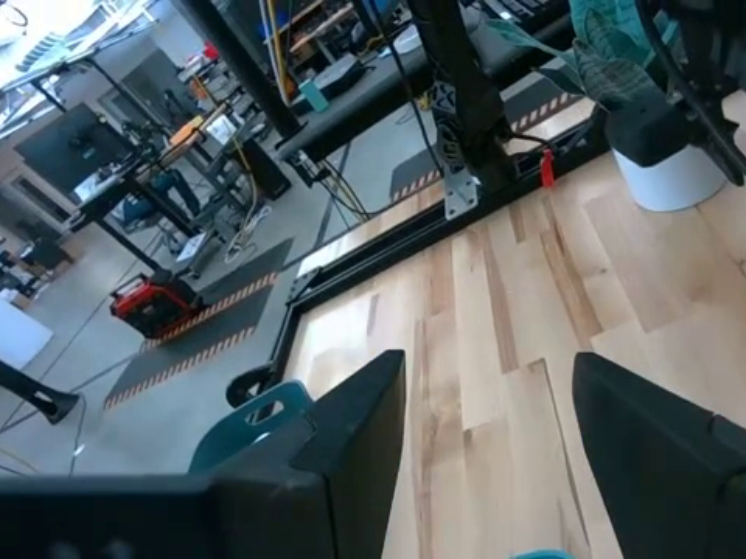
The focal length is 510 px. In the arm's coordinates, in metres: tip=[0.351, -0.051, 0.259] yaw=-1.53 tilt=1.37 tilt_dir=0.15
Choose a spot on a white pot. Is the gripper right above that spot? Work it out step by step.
White pot: at (675, 185)
Where the gripper would land: below the image
Error right in the image ≈ 0.129 m
Error up in the image ≈ 0.362 m
Image right, in the arm's axes = (cos(yaw), sin(yaw)) = (cos(-1.53), sin(-1.53)) = (0.041, -0.999)
Image up, in the arm's axes = (-sin(yaw), cos(yaw)) = (0.999, 0.041)
Move = error right × image right + error up × image up = 0.129 × (0.041, -0.999) + 0.362 × (0.999, 0.041) = (0.367, -0.114) m
Target = tip + move = (0.351, -0.051) + (0.367, -0.114) = (0.718, -0.165) m
Length of the move = √(0.367² + (-0.114)²) = 0.384 m
Lined up (within 0.02 m)? 0.384 ≥ 0.02, so no
